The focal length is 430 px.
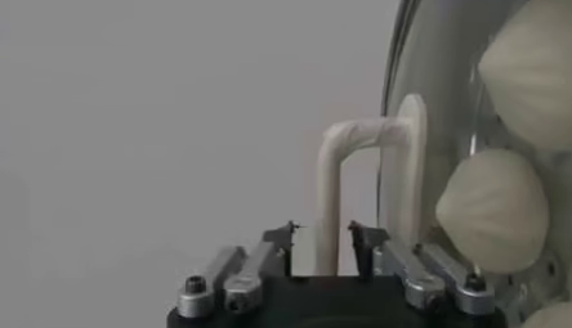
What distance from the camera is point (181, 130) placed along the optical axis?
50.3 cm

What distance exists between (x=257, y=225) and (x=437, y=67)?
0.964 feet

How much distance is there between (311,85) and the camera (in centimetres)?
49.9

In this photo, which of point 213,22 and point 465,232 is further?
point 213,22

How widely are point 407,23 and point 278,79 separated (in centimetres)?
23.5

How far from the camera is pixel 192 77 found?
19.70 inches

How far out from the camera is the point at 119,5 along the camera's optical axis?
1.640ft

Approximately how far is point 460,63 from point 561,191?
0.348 ft

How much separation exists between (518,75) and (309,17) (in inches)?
13.04

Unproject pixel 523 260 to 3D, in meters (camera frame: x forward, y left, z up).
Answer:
(0.246, -0.139, -0.056)

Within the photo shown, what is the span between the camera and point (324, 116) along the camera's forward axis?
0.502m

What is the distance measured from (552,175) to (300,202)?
1.002 feet

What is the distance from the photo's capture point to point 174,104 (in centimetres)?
50.2

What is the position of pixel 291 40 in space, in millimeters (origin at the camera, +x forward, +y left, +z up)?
(497, -7, 147)

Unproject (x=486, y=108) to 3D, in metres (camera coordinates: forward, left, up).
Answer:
(0.289, -0.139, 0.038)

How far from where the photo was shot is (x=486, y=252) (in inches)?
10.03

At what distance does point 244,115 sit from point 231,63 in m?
0.063

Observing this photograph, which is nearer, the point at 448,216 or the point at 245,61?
the point at 448,216

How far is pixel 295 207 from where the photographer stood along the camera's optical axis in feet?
1.674

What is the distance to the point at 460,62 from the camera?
0.287 meters
